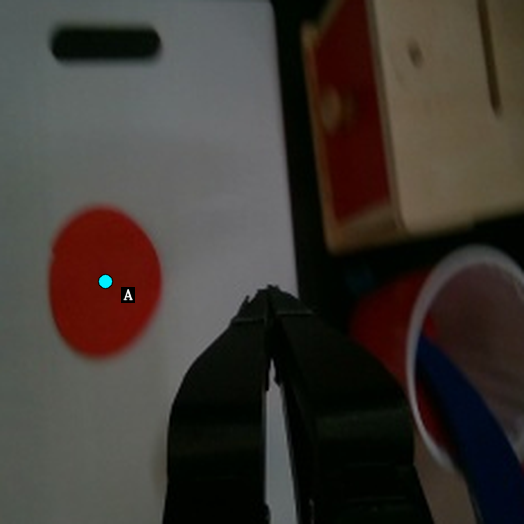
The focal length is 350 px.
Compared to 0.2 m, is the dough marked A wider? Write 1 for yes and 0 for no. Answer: 0
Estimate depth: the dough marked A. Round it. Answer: 0.26 m.
